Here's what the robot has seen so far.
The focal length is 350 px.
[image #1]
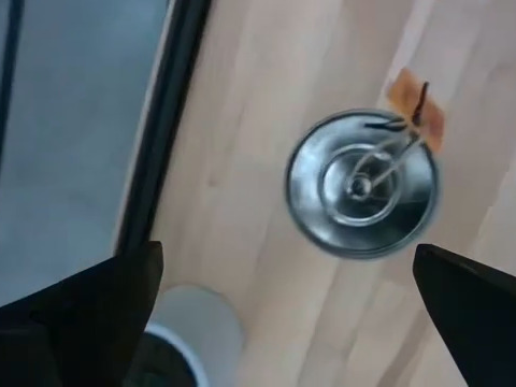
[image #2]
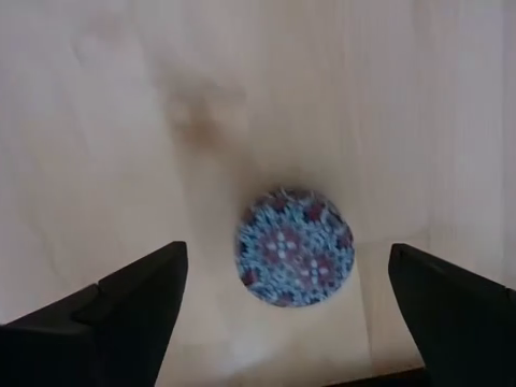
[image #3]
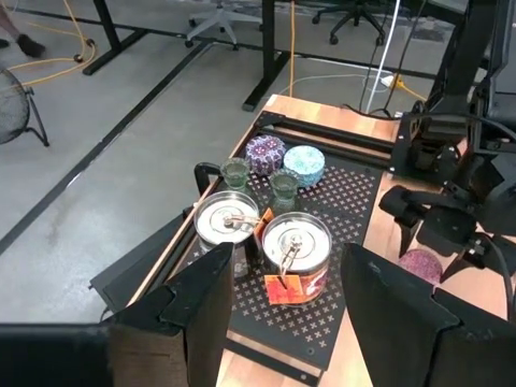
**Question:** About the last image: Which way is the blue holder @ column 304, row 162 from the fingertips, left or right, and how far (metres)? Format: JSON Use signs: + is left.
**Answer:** {"left_m": -0.064}

